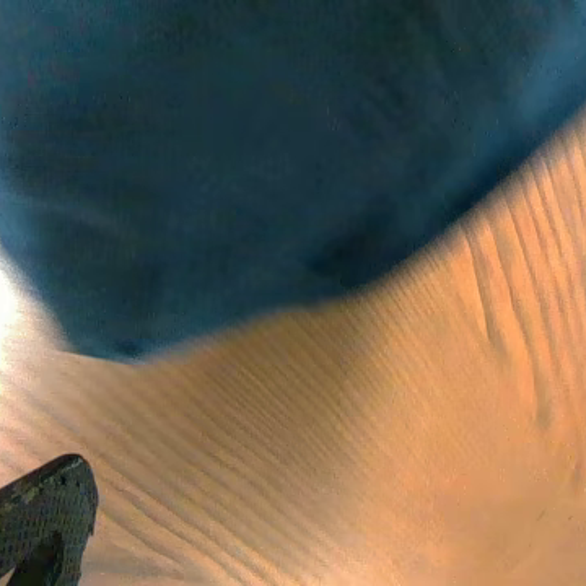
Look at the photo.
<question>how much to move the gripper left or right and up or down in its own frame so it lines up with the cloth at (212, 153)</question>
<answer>44 mm left, 36 mm up</answer>
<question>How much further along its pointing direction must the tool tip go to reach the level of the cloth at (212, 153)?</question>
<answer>113 mm</answer>
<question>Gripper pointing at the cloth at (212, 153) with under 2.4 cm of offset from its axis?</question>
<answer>no</answer>
